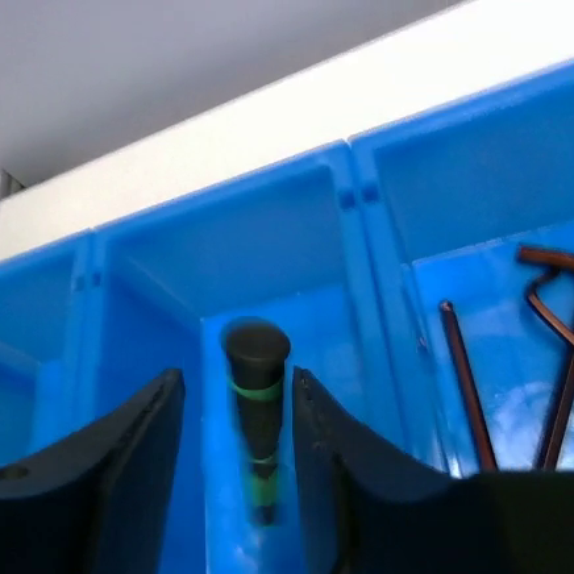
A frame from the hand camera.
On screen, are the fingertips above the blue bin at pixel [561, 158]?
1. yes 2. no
2. no
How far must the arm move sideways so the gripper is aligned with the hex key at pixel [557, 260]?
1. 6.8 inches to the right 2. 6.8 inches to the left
1. 6.8 inches to the right
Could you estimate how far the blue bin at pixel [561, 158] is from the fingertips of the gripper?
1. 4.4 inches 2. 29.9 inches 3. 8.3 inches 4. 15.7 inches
3. 8.3 inches
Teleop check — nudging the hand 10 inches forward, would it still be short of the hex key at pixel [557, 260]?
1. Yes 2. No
2. No
